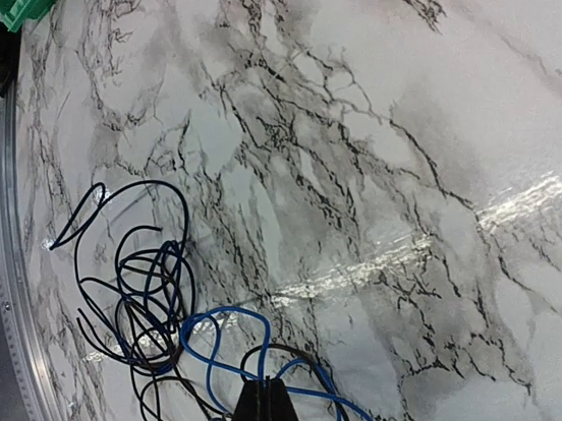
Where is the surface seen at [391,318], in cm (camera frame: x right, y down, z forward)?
(4.4, 4.2, 12.9)

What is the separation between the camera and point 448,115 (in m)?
0.124

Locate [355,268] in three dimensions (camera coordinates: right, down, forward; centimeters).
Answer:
(3.0, 2.3, 13.8)

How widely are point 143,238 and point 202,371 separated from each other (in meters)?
0.084

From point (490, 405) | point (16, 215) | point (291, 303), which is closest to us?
point (490, 405)

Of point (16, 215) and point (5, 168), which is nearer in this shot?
point (16, 215)

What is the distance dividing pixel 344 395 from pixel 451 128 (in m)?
0.117

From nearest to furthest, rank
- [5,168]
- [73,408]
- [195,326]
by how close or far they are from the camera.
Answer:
1. [195,326]
2. [73,408]
3. [5,168]

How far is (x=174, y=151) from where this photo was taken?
0.616 feet

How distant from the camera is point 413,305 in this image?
126mm

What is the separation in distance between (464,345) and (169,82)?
0.204 metres

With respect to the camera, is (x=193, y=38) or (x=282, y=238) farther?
(x=193, y=38)

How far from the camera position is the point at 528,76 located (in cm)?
10.8

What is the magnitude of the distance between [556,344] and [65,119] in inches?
13.94

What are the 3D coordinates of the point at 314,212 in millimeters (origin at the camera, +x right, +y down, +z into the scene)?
(14, 1, 148)

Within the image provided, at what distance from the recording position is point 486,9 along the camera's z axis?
115 millimetres

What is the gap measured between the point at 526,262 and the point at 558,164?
1.53 inches

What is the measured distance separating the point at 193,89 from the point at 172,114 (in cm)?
2.0

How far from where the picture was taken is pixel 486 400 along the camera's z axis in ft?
0.353

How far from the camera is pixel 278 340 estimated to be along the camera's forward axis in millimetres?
152

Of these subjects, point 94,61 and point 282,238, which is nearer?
point 282,238

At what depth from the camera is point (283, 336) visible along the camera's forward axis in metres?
0.150

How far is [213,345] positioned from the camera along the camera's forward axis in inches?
6.60
